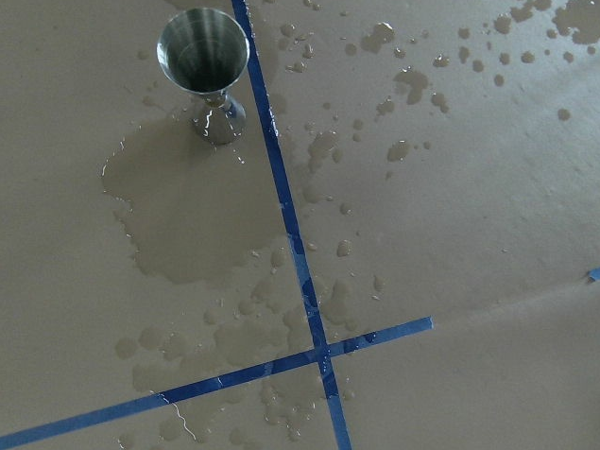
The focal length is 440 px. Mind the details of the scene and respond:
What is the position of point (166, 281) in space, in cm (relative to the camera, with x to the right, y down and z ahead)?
(-10.1, 4.3, 33.5)

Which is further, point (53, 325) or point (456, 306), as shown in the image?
point (456, 306)

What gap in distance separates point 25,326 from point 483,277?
14.07 inches

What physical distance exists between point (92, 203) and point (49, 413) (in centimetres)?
15.6

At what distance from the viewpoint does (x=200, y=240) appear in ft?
1.11

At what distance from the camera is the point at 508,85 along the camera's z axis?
378 millimetres

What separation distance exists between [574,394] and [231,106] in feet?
1.20

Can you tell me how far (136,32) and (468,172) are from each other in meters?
0.29

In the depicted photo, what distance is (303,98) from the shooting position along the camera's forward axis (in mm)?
356

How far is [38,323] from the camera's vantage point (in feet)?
1.06

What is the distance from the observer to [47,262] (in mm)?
326

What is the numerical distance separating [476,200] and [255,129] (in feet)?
0.63

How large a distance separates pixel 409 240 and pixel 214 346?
17.6 centimetres

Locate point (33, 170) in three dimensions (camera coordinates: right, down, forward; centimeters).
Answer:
(-19.9, -4.1, 32.8)

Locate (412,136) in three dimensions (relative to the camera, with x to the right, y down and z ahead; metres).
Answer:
(0.093, -0.073, 0.365)

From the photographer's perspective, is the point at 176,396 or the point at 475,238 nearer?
the point at 176,396

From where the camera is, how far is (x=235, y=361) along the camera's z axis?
0.34m

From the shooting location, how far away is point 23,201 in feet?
1.07

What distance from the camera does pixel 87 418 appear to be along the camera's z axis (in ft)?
1.05

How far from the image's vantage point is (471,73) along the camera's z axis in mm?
374

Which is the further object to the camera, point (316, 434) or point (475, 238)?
point (475, 238)
